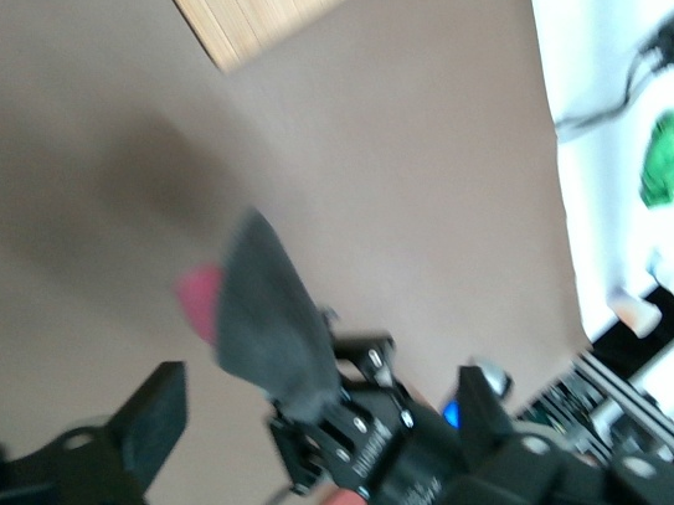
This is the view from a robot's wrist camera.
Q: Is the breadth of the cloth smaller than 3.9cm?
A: No.
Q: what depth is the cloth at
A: Around 25.5cm.
